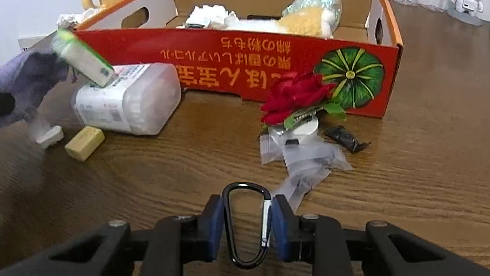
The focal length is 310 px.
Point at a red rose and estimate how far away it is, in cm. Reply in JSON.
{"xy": [294, 92], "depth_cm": 22.2}
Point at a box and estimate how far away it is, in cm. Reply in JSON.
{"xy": [241, 63], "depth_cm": 26.3}
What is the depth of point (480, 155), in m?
0.22
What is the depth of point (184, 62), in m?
0.28
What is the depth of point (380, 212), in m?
0.19
